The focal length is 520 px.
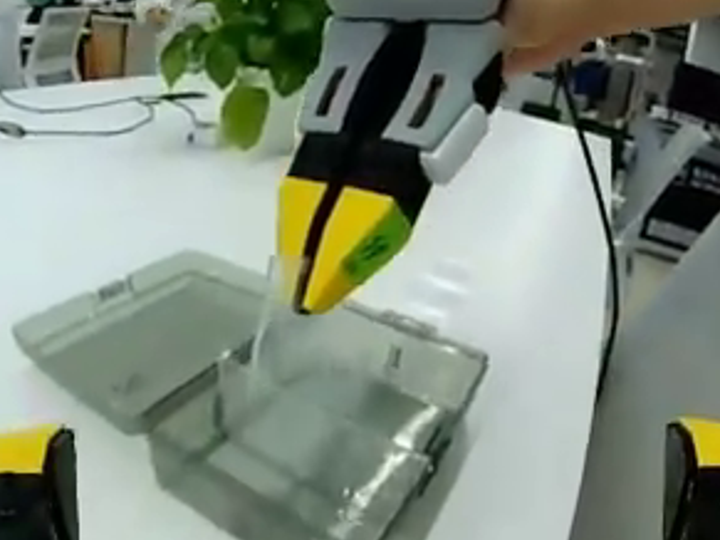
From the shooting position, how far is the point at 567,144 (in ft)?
4.347

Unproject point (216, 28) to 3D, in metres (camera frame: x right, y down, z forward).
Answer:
(-0.200, -0.328, 0.643)

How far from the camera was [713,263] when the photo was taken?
1.042ft

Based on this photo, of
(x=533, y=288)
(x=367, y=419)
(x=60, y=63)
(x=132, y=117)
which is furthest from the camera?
(x=60, y=63)

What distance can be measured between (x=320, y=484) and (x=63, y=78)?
9.336ft

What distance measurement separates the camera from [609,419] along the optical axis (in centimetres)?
32.3

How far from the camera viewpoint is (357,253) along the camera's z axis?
17.5 centimetres

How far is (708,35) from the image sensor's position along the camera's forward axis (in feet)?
13.689

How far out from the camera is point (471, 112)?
17.8cm

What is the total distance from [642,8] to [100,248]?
17.24 inches

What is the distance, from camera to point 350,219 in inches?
6.96

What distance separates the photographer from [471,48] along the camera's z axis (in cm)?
18.2

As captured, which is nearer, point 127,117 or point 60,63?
point 127,117

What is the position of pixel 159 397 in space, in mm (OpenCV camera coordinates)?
(-98, 65, 239)

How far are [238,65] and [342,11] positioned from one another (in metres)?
0.496

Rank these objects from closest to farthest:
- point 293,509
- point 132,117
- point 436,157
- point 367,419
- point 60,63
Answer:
point 436,157 < point 293,509 < point 367,419 < point 132,117 < point 60,63

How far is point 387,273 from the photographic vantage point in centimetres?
47.1

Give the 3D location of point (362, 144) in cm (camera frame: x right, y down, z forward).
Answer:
(0.1, -4.8, 19.6)

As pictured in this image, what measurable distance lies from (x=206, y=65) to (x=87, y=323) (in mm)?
482

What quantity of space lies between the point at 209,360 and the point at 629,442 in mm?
258

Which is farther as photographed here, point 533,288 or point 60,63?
point 60,63

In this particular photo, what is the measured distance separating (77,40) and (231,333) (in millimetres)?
2829
